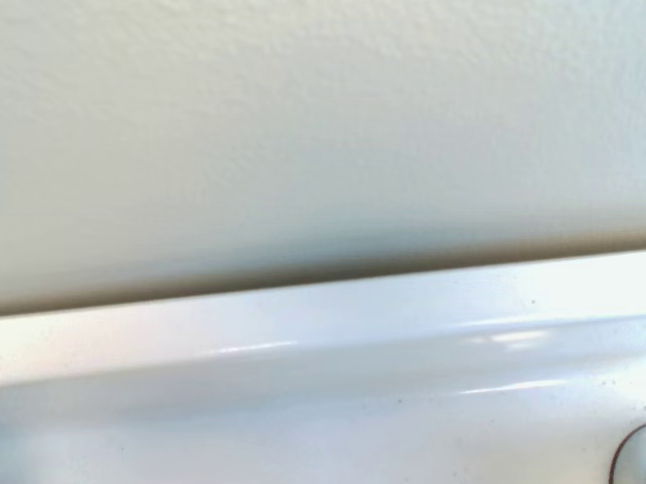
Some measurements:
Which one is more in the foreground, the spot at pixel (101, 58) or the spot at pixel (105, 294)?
spot at pixel (101, 58)

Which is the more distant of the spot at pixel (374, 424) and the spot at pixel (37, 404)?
spot at pixel (374, 424)

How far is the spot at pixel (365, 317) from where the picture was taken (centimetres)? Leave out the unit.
16.5

